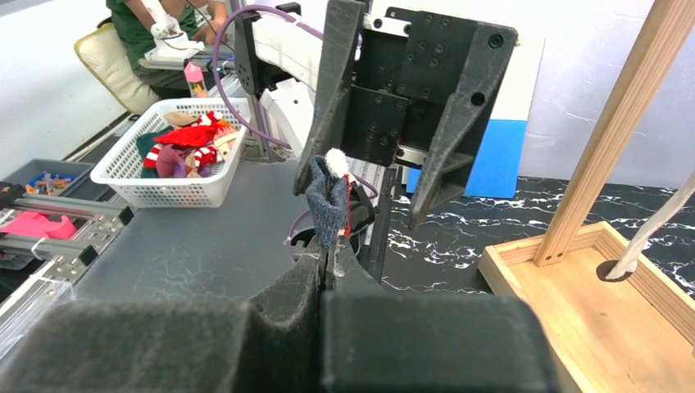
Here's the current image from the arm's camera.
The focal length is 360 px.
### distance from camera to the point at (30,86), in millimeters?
1987

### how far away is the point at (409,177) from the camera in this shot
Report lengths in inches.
29.8

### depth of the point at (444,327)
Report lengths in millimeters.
32

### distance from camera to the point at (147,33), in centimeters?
137.2

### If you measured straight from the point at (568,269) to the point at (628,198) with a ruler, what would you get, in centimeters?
28.0

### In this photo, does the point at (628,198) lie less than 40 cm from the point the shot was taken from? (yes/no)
No.

